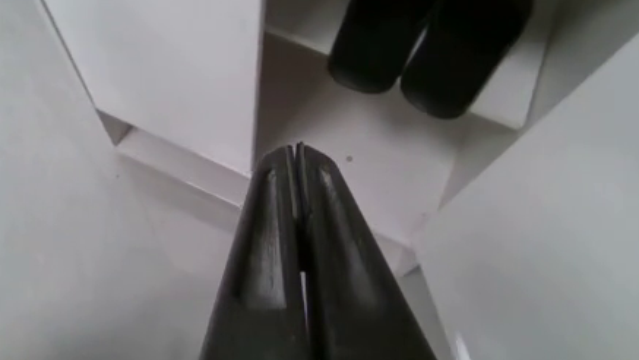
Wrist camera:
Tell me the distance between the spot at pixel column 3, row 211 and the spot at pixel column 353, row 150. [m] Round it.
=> Estimated: 0.59 m.
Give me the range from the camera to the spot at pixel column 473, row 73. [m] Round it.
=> Roughly 0.50 m from the viewpoint.
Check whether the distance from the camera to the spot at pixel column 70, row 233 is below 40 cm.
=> No
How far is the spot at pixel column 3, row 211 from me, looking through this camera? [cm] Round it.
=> 74 cm from the camera.
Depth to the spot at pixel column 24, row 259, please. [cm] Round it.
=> I'd say 73 cm.
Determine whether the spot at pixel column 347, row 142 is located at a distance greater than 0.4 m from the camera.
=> Yes
